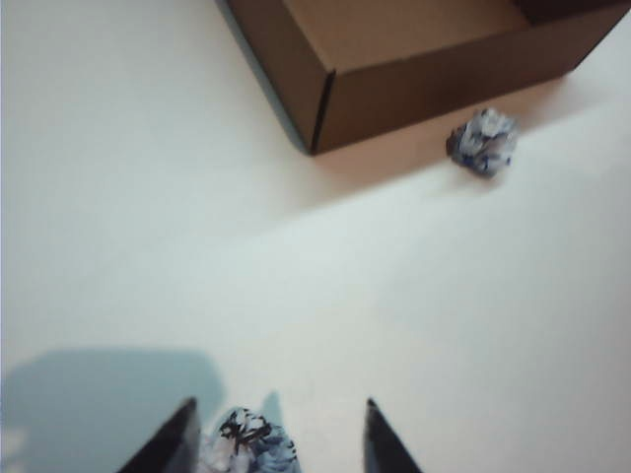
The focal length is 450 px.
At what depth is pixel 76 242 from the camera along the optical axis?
8.27 inches

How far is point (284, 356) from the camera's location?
0.205 m

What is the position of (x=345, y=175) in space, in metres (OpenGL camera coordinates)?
(0.012, 0.035, -0.250)

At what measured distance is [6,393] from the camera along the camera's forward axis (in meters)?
0.181

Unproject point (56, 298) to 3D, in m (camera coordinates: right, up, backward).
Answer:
(-0.118, -0.027, -0.199)

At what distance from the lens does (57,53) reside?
0.250m

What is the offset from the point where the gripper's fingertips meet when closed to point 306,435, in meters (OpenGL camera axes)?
(0.002, -0.047, -0.098)

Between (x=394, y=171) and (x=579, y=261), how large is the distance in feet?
0.377

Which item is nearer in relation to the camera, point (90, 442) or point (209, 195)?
point (90, 442)

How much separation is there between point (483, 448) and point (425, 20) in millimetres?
267

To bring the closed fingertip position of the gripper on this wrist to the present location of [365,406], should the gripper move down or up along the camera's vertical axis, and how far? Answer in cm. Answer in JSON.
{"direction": "down", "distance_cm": 3.8}

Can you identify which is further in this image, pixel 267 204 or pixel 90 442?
pixel 267 204

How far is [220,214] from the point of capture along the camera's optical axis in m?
0.228

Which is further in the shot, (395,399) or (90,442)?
(395,399)

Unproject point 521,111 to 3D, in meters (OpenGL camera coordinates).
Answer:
(0.128, 0.082, -0.292)

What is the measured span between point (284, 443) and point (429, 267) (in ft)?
0.374

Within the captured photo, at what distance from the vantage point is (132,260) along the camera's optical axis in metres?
0.211

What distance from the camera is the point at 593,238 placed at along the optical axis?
0.855 feet

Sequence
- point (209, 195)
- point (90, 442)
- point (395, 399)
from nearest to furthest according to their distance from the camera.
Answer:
1. point (90, 442)
2. point (395, 399)
3. point (209, 195)

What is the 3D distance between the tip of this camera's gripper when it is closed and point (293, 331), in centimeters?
11.6

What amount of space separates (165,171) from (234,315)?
8.5 cm

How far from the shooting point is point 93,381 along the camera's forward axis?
0.188 meters

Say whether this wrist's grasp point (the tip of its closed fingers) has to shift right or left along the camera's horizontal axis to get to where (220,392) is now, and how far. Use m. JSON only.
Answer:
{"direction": "left", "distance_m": 0.036}

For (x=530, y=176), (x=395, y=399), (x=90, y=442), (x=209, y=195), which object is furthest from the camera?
(x=530, y=176)

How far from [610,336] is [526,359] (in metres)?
0.053

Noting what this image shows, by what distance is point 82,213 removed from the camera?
216 mm

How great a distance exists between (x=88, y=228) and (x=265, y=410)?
119mm
